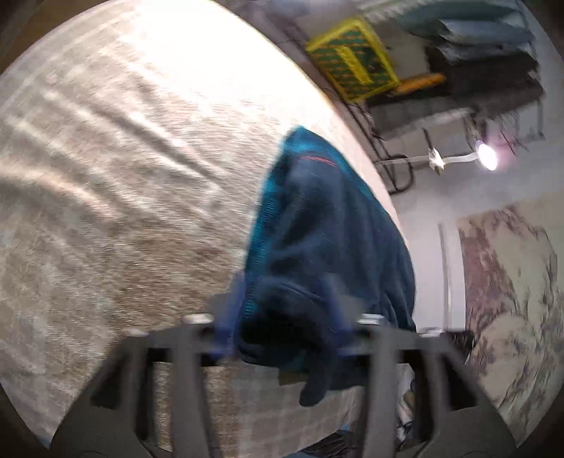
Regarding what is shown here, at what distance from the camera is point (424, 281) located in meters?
1.231

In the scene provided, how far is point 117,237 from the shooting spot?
13.6cm

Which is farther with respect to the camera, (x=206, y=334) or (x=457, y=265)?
(x=457, y=265)

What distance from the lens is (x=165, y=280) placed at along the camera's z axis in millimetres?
156

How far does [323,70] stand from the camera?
0.775m

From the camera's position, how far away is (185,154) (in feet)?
0.628

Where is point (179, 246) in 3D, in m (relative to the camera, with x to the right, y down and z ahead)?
(-0.088, 0.018, 0.171)

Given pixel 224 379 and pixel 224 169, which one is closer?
pixel 224 379

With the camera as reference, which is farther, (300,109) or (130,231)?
(300,109)

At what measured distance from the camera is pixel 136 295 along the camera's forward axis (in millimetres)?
138

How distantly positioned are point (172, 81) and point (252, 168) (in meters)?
0.150

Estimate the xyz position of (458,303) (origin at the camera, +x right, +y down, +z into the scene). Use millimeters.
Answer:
(1113, 498, 970)

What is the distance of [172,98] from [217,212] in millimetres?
140

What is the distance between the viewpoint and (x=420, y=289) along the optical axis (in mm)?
1231

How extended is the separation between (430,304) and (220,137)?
4.961ft

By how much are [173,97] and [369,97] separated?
3.240 feet

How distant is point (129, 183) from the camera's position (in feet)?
0.488
